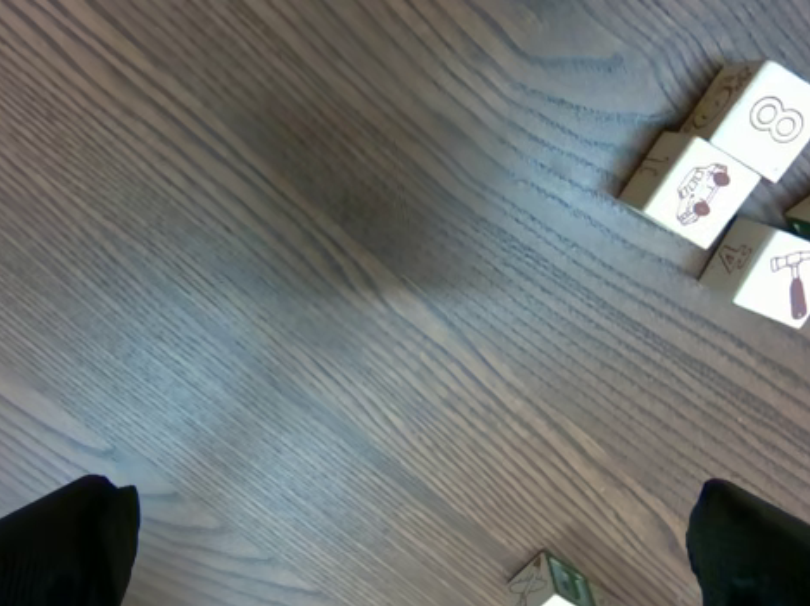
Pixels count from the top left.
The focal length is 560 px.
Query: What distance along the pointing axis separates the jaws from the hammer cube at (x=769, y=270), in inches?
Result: 4.8 inches
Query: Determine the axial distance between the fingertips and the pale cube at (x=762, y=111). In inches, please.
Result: 5.1 inches
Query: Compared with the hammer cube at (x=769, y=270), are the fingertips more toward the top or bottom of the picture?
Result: bottom
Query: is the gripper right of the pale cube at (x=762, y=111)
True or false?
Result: false
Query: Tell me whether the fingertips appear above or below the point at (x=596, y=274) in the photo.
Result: below
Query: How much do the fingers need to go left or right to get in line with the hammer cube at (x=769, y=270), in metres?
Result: 0.140 metres right
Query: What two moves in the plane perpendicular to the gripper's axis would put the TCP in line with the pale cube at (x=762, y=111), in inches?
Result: 4.9 inches right and 2.0 inches up
